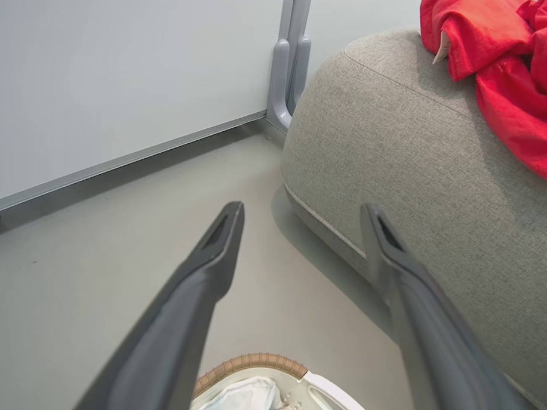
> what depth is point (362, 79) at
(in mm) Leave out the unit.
317
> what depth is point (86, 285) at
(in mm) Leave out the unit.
430
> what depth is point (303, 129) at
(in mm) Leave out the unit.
387
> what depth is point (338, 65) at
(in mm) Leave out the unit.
342
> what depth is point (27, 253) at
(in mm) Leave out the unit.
447
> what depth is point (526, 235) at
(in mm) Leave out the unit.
236
